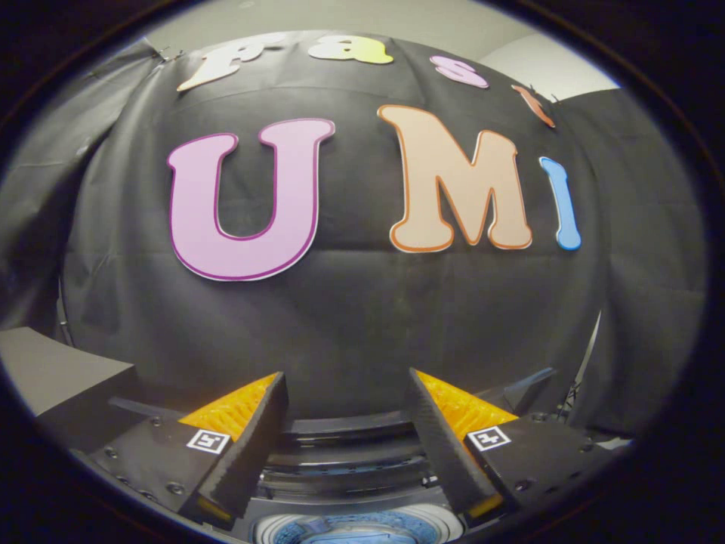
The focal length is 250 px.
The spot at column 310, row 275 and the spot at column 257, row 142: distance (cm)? Roughly 28.5 centimetres.
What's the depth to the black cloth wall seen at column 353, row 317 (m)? Roughly 0.385 metres.
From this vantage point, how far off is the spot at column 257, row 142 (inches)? Roughly 13.6 inches.
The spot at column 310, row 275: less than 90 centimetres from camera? Yes.
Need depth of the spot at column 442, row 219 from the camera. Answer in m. Roughly 0.390 metres.
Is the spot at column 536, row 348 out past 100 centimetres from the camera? No.
